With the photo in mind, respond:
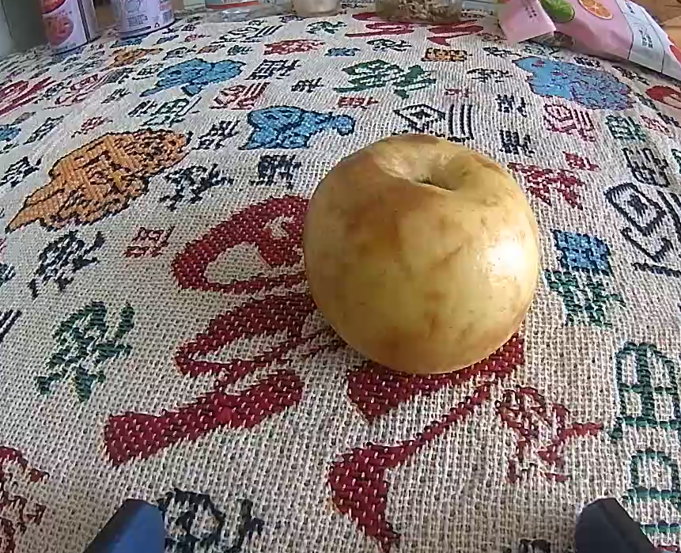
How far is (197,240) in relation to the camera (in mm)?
185

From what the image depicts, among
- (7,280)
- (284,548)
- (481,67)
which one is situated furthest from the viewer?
(481,67)

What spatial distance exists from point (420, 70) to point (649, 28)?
0.820 ft

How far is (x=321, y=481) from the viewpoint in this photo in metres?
0.113

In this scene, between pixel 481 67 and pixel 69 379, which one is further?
pixel 481 67

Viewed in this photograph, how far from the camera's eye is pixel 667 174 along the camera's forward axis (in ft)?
0.708

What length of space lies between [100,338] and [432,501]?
0.392 ft

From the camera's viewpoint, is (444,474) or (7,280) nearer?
(444,474)

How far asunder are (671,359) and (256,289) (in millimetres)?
142

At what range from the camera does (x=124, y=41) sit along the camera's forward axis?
44.7 cm

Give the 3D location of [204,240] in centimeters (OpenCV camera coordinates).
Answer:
(-5.3, -1.5, 18.5)

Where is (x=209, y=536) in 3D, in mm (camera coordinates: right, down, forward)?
(-33, 62, 104)

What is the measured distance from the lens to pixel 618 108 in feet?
0.902

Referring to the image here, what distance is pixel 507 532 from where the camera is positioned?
0.100m

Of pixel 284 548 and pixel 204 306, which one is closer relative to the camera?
pixel 284 548

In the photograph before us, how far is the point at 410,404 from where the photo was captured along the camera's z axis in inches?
5.05

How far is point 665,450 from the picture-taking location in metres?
0.111

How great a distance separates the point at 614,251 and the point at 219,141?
19.6 centimetres

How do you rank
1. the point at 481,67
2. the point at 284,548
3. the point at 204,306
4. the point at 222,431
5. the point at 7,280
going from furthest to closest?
1. the point at 481,67
2. the point at 7,280
3. the point at 204,306
4. the point at 222,431
5. the point at 284,548

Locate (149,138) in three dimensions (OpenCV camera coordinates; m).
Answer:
(-0.109, -0.082, 0.258)

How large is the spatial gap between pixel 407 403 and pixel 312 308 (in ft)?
0.150

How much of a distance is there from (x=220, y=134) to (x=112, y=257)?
0.330 feet

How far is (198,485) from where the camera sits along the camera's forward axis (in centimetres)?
11.4
